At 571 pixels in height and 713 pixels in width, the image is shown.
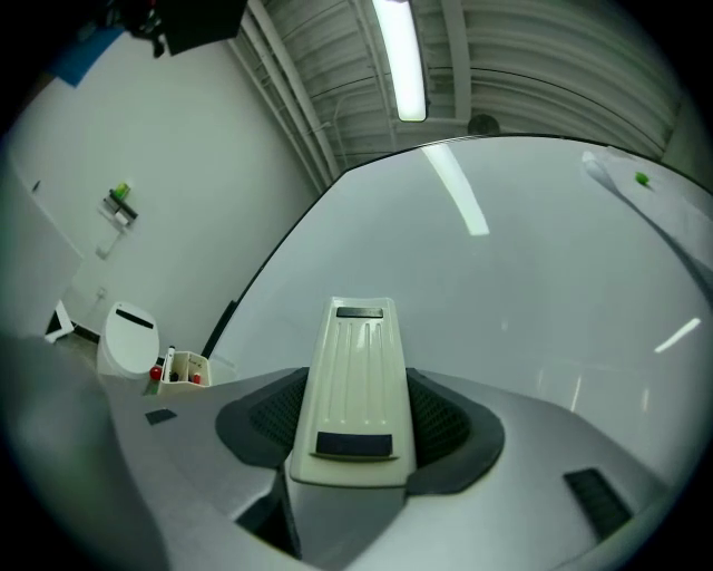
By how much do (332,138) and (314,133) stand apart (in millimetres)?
215

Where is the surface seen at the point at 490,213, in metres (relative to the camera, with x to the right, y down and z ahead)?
(0.154, -0.084, 0.157)

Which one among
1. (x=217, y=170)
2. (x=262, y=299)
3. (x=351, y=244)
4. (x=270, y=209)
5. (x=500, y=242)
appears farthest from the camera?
(x=270, y=209)

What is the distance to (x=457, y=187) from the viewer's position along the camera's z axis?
210 millimetres

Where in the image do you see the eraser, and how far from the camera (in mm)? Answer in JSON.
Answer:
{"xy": [354, 379], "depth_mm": 82}

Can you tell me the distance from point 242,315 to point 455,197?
46.8 cm

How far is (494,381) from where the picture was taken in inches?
3.38

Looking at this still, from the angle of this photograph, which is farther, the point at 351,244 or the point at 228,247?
the point at 228,247

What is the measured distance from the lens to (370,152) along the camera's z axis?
1512 mm

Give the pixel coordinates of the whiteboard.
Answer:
(536, 291)

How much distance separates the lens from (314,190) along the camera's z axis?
6.878 ft

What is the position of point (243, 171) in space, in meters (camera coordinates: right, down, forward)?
(-1.133, -1.146, 1.297)

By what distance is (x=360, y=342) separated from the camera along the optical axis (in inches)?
3.70

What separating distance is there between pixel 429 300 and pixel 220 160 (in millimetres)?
2000

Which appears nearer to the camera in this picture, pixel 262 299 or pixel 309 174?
pixel 262 299

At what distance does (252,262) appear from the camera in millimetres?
1736

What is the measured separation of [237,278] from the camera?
1640 mm

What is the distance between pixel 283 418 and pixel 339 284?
17.3cm

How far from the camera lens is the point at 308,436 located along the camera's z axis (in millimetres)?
60
